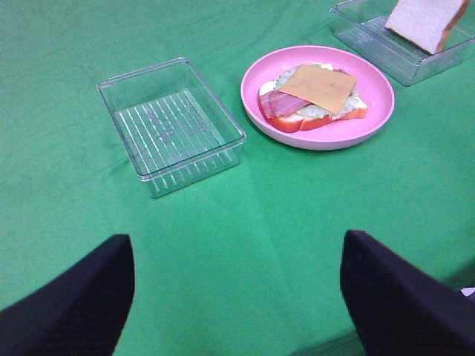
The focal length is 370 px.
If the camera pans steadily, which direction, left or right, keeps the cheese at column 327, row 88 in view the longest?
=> right
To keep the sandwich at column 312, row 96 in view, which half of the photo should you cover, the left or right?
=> left
